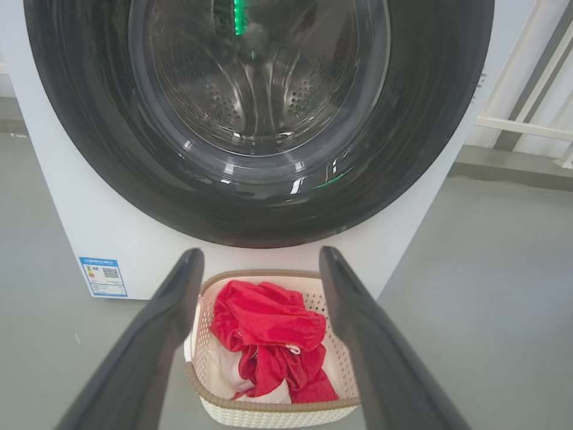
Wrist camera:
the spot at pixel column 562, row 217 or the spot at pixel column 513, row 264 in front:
The spot at pixel column 513, row 264
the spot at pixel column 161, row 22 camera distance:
30.7 cm
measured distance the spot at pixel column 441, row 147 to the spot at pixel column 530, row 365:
55.4 cm
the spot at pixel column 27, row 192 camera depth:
76.0 cm
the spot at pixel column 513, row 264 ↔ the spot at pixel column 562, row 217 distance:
49.1 cm
